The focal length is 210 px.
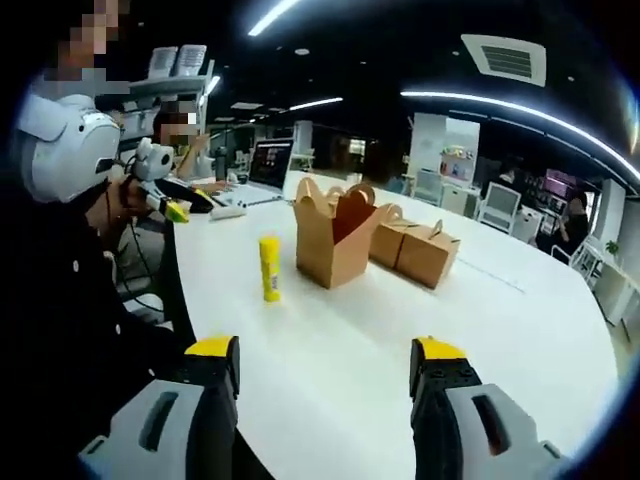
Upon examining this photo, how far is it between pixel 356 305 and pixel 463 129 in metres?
4.26

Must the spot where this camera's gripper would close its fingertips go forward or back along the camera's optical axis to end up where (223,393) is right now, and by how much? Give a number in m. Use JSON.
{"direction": "back", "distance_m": 0.068}

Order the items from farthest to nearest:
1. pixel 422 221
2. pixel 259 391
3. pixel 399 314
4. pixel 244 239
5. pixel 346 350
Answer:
1. pixel 422 221
2. pixel 244 239
3. pixel 399 314
4. pixel 346 350
5. pixel 259 391

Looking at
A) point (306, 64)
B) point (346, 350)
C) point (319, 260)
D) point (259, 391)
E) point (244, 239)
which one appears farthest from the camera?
point (306, 64)

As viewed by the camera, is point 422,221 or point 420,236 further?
point 422,221

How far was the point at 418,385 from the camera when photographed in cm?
7.3

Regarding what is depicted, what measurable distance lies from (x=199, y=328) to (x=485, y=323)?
44.3 centimetres

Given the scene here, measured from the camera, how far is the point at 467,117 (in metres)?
3.55

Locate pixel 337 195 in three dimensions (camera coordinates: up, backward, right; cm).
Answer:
(12.9, -58.3, 3.5)

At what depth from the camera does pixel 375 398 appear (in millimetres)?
170

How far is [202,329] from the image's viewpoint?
9.03 inches

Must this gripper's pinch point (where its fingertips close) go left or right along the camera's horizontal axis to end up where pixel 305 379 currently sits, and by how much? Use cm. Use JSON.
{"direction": "left", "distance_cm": 3.2}

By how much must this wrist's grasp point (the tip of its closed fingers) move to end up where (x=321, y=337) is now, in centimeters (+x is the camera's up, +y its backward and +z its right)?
(-6.7, -12.1, -1.6)

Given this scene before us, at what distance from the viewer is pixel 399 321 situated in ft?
0.92

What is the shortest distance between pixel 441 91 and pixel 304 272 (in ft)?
13.70

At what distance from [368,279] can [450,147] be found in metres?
4.04

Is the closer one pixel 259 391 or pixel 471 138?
pixel 259 391

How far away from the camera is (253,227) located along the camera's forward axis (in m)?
0.56

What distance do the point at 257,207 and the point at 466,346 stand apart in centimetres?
73.5

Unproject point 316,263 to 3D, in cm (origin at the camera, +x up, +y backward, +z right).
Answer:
(-3.6, -34.7, -1.4)

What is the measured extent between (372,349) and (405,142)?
221.39 inches

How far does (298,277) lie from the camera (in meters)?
0.37

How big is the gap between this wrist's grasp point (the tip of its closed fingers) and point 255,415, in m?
0.14

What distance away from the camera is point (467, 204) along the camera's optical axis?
8.376ft

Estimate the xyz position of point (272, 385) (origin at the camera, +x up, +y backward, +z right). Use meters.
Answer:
(-0.151, -0.178, -0.055)

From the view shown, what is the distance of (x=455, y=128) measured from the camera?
3.04 m
